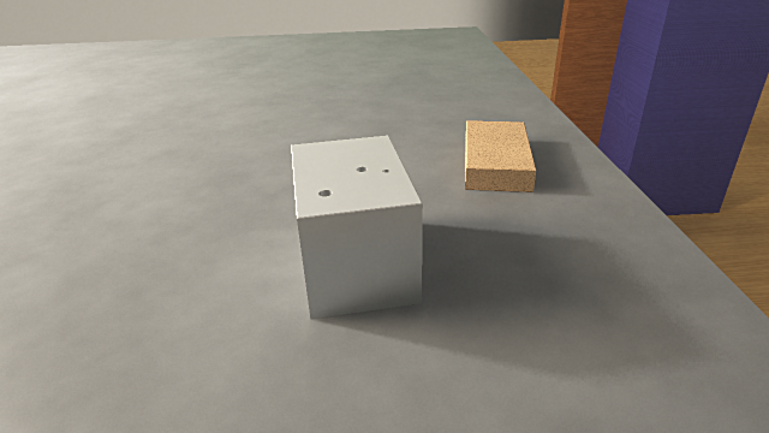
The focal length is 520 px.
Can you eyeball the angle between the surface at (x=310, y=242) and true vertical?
0 deg
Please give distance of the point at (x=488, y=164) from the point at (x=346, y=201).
19.1 cm
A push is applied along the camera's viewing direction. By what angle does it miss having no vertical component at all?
31 deg
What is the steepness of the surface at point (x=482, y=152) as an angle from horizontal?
0 deg
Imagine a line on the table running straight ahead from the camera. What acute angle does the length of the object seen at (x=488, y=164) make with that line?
9 deg
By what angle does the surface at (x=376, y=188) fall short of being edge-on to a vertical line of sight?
90 deg
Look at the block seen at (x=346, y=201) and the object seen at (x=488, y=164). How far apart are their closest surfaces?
8.0 cm
